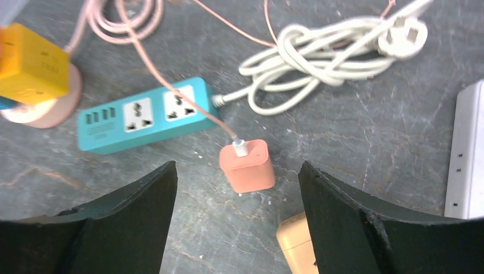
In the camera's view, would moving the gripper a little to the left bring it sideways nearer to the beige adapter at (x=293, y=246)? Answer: No
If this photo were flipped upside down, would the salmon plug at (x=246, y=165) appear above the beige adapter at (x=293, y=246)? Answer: No
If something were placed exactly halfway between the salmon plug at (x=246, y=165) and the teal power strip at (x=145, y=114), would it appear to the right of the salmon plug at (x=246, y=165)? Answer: No
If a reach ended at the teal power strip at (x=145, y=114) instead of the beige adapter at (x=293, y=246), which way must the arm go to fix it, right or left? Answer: Right
